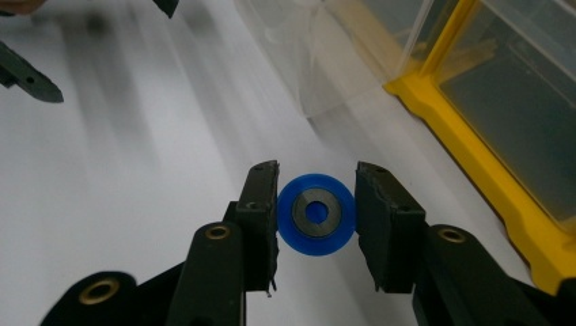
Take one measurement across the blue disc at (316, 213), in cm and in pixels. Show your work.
True size ≈ 2.4 cm
Endpoints: (316, 174), (316, 254)
Size in the image = 254 − 174 = 80 px
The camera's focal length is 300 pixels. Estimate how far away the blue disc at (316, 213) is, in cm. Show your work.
Depth = focal length × true size / size in the image = 300 × 2.4 / 80 = 9.0 cm
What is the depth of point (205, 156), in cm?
20.1
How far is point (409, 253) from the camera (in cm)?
7.2
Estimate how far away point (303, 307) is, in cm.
16.3
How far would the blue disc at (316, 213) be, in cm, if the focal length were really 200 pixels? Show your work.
Depth = focal length × true size / size in the image = 200 × 2.4 / 80 = 6.0 cm
